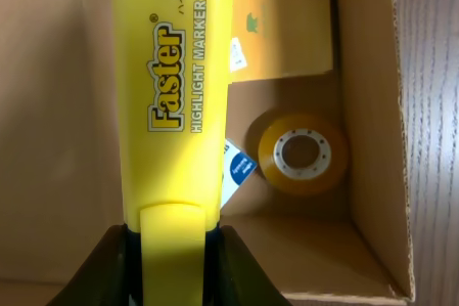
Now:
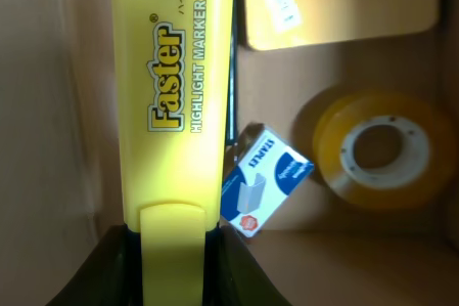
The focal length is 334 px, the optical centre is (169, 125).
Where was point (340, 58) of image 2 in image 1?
[276, 90]
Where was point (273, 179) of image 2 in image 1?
[229, 173]
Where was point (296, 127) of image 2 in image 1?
[248, 138]
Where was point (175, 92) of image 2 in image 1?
moved
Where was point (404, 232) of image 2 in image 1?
[323, 214]
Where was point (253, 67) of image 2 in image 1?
hidden
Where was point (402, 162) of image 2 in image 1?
[316, 161]
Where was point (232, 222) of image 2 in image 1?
hidden
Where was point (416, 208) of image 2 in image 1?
[331, 196]
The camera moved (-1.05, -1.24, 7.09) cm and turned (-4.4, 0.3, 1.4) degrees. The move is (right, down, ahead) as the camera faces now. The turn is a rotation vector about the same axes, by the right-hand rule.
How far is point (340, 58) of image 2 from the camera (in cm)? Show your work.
Match in image 1: (276, 90)
Lens distortion: small
Corrected for the turn = (276, 90) rotated by (4.4, -0.3, -1.4) degrees = (274, 61)
Disparity in x = 274 − 340 = -66 px
Pixels from centre = 274 − 169 = 105 px
Depth = (focal length × move right − pixels from centre × move ahead) ÷ disparity = (334 × (-1.05) − 105 × 7.09) ÷ (-66) = (-350.7 − 744.45) ÷ (-66) = -1095.15 ÷ (-66) = 16.6 cm
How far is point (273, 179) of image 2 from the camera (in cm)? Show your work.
Match in image 1: (229, 173)
Lens distortion: small
Corrected for the turn = (229, 173) rotated by (4.4, -0.3, -1.4) degrees = (228, 146)
Disparity in x = 228 − 273 = -45 px
Pixels from centre = 228 − 169 = 59 px
Depth = (focal length × move right − pixels from centre × move ahead) ÷ disparity = (334 × (-1.05) − 59 × 7.09) ÷ (-45) = (-350.7 − 418.31) ÷ (-45) = -769.01 ÷ (-45) = 17.1 cm
